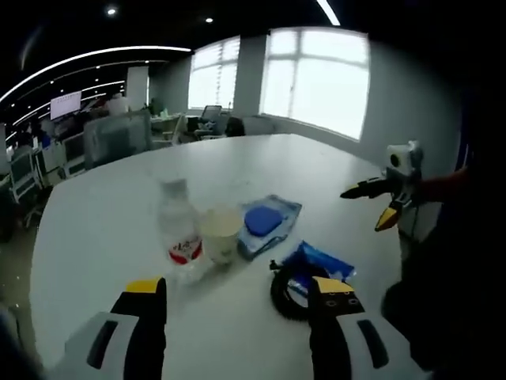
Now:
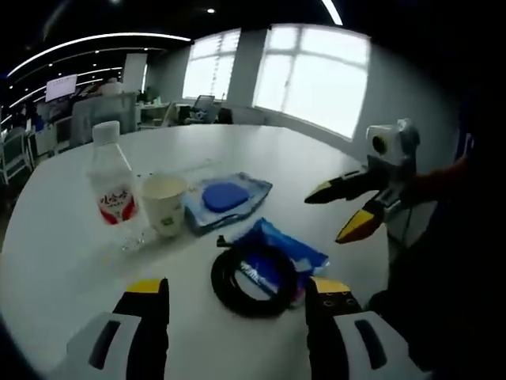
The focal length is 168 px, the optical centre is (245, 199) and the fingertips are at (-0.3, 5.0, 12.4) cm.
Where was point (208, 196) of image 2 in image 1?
[249, 222]
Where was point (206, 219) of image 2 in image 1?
[255, 245]
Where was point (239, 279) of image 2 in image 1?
[290, 294]
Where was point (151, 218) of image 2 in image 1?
[209, 250]
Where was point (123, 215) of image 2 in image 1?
[193, 256]
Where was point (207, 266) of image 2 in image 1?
[263, 287]
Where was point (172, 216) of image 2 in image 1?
[231, 248]
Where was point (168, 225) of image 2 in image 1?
[226, 255]
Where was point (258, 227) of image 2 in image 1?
[301, 250]
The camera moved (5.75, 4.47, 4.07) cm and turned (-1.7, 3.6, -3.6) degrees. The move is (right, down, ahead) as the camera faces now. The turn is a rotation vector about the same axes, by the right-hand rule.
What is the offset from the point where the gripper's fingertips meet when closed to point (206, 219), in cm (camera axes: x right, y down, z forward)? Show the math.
Same point in image 1: (255, 245)
Lens distortion: small
Without the rotation = (255, 245) rotated by (1.7, -3.6, 3.6) degrees = (242, 240)
Shift in x = 242 - 206 = 36 px
Pixels from centre = 242 - 245 = -3 px
Depth = (focal length * move right - pixels from centre * move ahead) / shift = (168 * 5.75 - (-3) * 4.07) / 36 = (966 - (-12.21)) / 36 = 978.21 / 36 = 27.2 cm
Right of the camera ≈ -6.5 cm
Down from the camera ≈ 3.3 cm
From the fingertips = (right, down, depth) - fingertips = (-6.5, 3.3, 27.2) - (-0.3, 5.0, 12.4) = (-6.2, -1.7, 14.8) cm
Between the fingers? no
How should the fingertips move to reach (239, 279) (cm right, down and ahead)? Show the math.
Same point in image 1: (290, 294)
Lens distortion: too large to triangulate
Depth by eye ≈ 20.8 cm
Right of the camera ≈ -0.9 cm
Down from the camera ≈ 10.7 cm
From the fingertips = (right, down, depth) - fingertips = (-0.9, 10.7, 20.8) - (-0.3, 5.0, 12.4) = (-0.6, 5.7, 8.4) cm
Between the fingers? no
